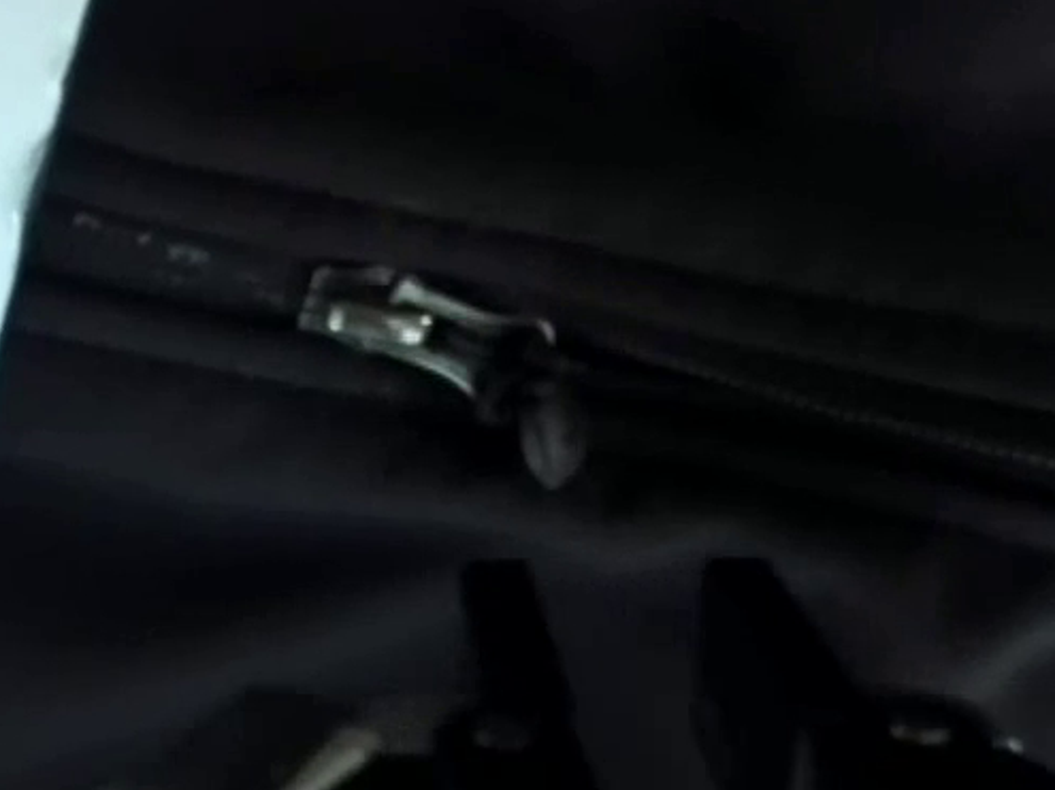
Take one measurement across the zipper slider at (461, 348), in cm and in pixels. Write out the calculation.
Physical span ≈ 3.3 cm
Endpoints: (333, 266), (582, 426)
Span in the image = √((582 − 333)² + (426 − 266)²) = 296 px
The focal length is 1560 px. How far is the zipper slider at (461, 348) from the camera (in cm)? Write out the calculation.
Depth = focal length × physical span ÷ span in the image = 1560 × 3.3 ÷ 296 = 17.4 cm
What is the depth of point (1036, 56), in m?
0.161
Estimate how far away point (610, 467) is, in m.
0.181
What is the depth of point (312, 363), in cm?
17.2
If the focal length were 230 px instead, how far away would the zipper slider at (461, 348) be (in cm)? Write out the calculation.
Depth = focal length × physical span ÷ span in the image = 230 × 3.3 ÷ 296 = 2.6 cm
